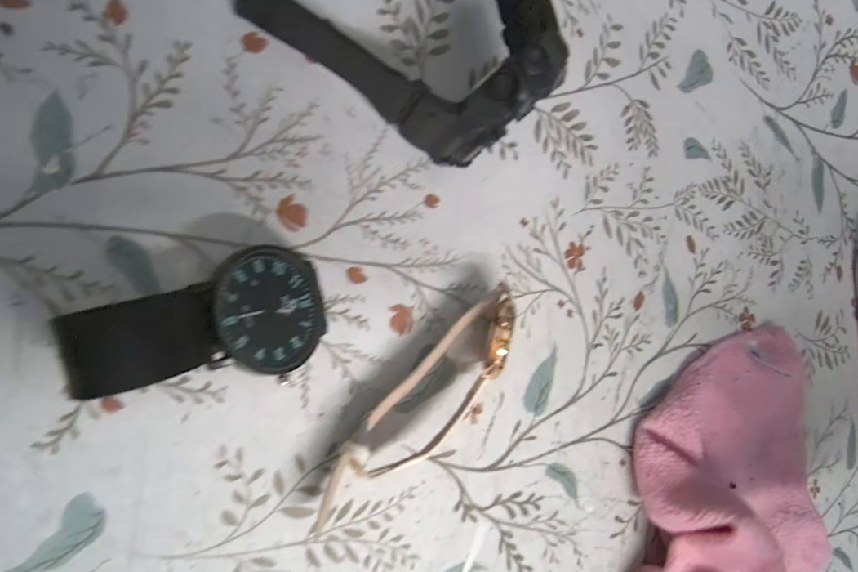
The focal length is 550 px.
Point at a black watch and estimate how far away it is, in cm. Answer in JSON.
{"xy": [248, 317], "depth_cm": 17.7}
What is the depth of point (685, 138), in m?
0.296
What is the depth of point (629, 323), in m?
0.278
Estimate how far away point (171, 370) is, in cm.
15.6
